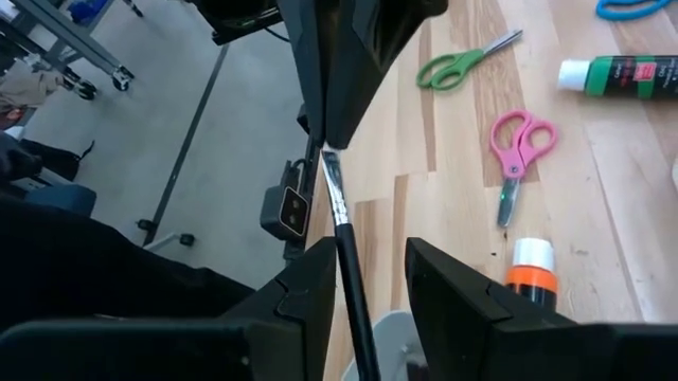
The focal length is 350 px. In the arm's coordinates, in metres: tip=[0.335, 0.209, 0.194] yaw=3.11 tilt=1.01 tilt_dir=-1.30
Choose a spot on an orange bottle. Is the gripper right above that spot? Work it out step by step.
Orange bottle: pixel (531, 275)
Spot straight below the gripper: (465, 349)
Offset right in the picture ≈ 0.057 m
Offset up in the picture ≈ 0.040 m
Picture right, in the arm's axes = (cos(yaw), sin(yaw)) = (cos(3.11), sin(3.11)) = (-1.000, 0.032)
Picture up, in the arm's axes = (-sin(yaw), cos(yaw)) = (-0.032, -1.000)
Move = offset right × picture right + offset up × picture up = 0.057 × (-1.000, 0.032) + 0.040 × (-0.032, -1.000) = (-0.058, -0.038) m
New position = tip + move = (0.335, 0.209) + (-0.058, -0.038) = (0.277, 0.171) m
Length of the move = √((-0.058)² + (-0.038)²) = 0.069 m
Lined up (within 0.02 m)? 0.069 ≥ 0.02, so no
